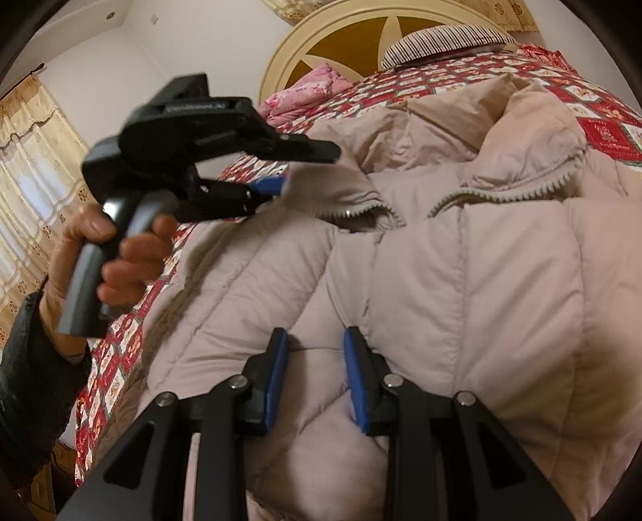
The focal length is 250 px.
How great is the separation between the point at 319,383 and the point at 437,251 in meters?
0.085

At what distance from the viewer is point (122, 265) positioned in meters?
0.111

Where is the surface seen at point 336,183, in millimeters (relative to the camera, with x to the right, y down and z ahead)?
(14, -68, 176)

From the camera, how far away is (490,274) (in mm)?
89

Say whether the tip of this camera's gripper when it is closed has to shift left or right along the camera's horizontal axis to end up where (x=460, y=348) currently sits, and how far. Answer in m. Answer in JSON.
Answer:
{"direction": "right", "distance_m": 0.059}

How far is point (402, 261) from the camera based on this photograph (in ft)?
0.407

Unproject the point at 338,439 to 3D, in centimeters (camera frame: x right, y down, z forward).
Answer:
(0.8, 6.2, 7.7)

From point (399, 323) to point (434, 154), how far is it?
172mm

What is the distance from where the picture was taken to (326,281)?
148 mm

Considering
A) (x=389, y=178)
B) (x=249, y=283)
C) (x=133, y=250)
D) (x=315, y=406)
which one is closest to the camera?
(x=315, y=406)

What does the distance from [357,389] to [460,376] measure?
0.044 metres

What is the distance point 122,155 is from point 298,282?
0.137 m

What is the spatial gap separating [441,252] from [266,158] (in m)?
0.121

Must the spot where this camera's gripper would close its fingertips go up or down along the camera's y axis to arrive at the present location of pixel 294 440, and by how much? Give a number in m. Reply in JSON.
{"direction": "down", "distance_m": 0.028}

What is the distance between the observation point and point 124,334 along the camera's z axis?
0.376 meters

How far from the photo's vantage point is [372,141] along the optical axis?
0.673 feet

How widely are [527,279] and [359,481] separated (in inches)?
3.92

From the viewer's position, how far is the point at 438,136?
18.4cm

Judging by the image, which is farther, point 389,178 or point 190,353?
point 389,178

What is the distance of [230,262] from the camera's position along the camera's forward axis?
172mm

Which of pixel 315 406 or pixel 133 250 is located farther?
pixel 133 250

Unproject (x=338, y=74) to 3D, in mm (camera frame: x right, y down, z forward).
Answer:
(115, -1077, 1006)

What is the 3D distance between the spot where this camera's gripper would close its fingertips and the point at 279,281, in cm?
4.5

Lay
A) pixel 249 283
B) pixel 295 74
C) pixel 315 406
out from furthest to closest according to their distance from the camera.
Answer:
1. pixel 295 74
2. pixel 249 283
3. pixel 315 406

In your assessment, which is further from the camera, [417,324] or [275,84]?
[275,84]

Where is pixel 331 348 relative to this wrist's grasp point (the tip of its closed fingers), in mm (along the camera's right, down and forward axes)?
(6, 1, -8)

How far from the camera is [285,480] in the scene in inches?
2.63
